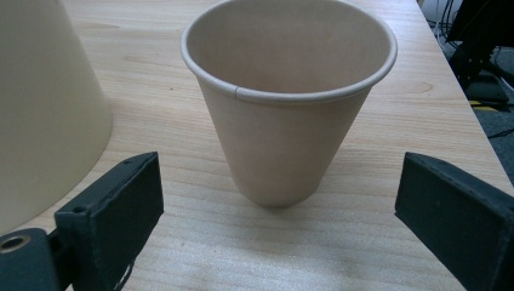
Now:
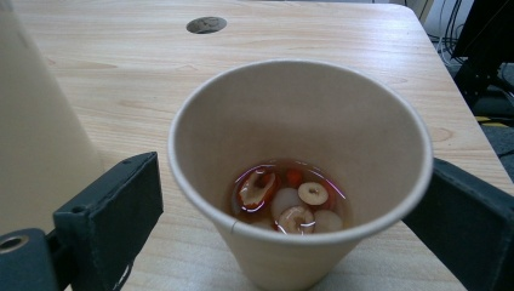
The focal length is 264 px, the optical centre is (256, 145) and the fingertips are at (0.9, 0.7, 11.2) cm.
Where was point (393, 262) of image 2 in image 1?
[370, 184]
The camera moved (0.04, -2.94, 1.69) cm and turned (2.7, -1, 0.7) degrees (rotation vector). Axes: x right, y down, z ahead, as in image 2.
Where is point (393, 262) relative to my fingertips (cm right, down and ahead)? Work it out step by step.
In image 1: (370, 184)
Lens distortion: small
Corrected for the turn = (370, 184) rotated by (-2.7, 1, -0.7) degrees = (377, 196)
Parallax in y = 196 - 262 = -66 px
Pixels from centre = 196 - 145 = 51 px
Depth = (focal length * move down - pixels from centre * move ahead) / parallax = (264 * (-2.94) - 51 * 1.69) / (-66) = (-776.16 - 86.19) / (-66) = -862.35 / (-66) = 13.1 cm
Right of the camera = (x - centre x) * depth / focal length = (393 - 256) * 13.1 / 264 = 6.8 cm
Down from the camera = (y - centre y) * depth / focal length = (262 - 145) * 13.1 / 264 = 5.8 cm
Offset = (right, down, depth) - fingertips = (6.8, 5.8, 13.1) - (0.9, 0.7, 11.2) = (5.9, 5.1, 1.9) cm
Between the fingers? no
